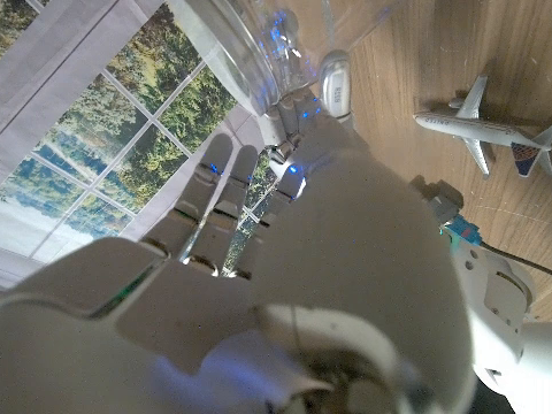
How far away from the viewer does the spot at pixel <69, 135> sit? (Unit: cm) approx. 46.4 cm
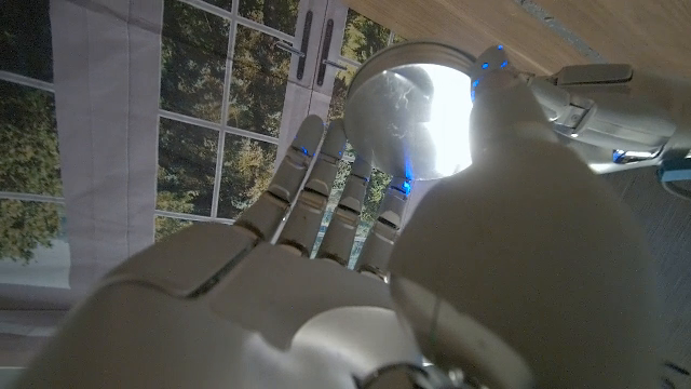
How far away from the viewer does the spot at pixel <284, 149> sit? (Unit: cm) approx. 55.5 cm
